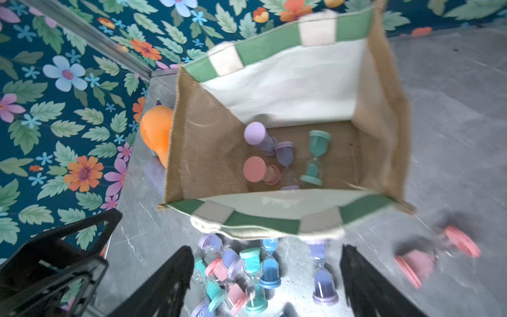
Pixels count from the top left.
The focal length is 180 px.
[request] How far to go forward till I'm level with the hourglass at (x=319, y=136)?
[reply] 27.9 cm
[request] Which way is the hourglass at (x=319, y=136), left or right of the gripper jaws?
[reply] right
